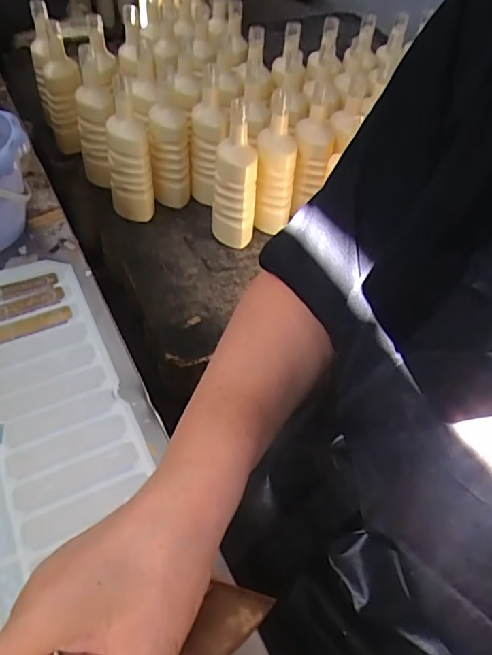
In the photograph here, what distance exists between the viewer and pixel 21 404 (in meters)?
0.442

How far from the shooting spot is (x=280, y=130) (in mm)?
892

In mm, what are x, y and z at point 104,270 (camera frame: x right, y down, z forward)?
(-384, -155, 1411)

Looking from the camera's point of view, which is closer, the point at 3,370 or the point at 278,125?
the point at 3,370

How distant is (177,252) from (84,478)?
2.034 ft

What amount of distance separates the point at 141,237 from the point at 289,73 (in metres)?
0.419

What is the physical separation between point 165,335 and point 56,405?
39.0cm

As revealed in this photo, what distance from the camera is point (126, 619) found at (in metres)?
0.217

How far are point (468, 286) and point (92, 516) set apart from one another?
1.004ft

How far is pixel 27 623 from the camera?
0.715 feet

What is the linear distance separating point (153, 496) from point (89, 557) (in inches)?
1.49

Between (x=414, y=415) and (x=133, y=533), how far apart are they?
14.9cm

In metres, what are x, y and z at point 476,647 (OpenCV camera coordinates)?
(0.117, 0.163, 0.263)

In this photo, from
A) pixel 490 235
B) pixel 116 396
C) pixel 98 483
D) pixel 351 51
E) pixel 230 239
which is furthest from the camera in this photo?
pixel 351 51

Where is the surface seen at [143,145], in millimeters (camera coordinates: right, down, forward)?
(-180, -321, 918)

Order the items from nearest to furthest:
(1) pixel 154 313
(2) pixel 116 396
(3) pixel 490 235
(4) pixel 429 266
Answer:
(3) pixel 490 235
(4) pixel 429 266
(2) pixel 116 396
(1) pixel 154 313

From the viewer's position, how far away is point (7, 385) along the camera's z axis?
45.6 cm

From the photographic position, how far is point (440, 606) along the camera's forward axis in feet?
0.905

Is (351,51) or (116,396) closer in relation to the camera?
(116,396)

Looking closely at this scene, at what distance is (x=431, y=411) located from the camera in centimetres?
25.5

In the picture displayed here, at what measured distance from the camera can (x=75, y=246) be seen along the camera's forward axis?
0.569m

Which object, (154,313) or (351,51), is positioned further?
(351,51)

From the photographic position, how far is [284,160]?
908 millimetres
